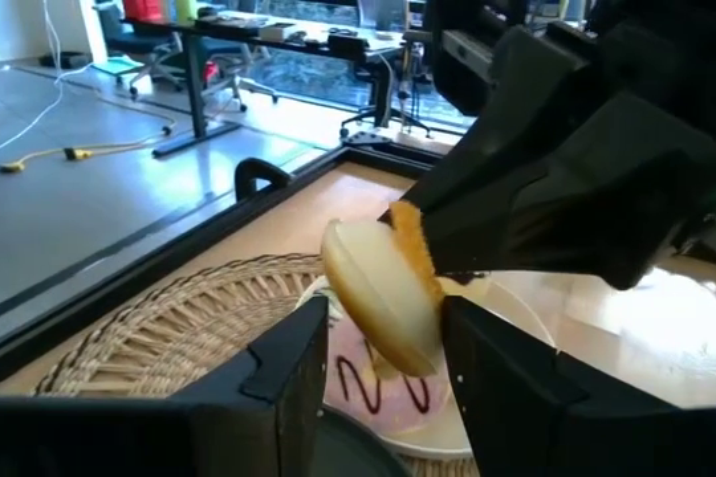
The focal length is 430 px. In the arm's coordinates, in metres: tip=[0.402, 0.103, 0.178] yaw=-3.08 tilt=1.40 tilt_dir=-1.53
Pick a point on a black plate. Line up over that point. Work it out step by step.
Black plate: pixel (352, 455)
Going straight down, the gripper lands at: (379, 318)
Error right in the image ≈ 0.011 m (measured in the arm's xy plane; from this camera angle, the point appears left of the landing spot)
Error up in the image ≈ 0.068 m (measured in the arm's xy plane; from this camera angle, the point appears below the landing spot)
Image right, in the arm's axes = (cos(yaw), sin(yaw)) = (cos(-3.08), sin(-3.08)) = (-0.998, -0.062)
Image up, in the arm's axes = (-sin(yaw), cos(yaw)) = (0.062, -0.998)
Move = error right × image right + error up × image up = 0.011 × (-0.998, -0.062) + 0.068 × (0.062, -0.998) = (-0.007, -0.069) m
Goal = tip + move = (0.402, 0.103) + (-0.007, -0.069) = (0.395, 0.034) m
Length of the move = √((-0.007)² + (-0.069)²) = 0.069 m
Lined up to begin with (within 0.02 m)? 0.069 ≥ 0.02, so no
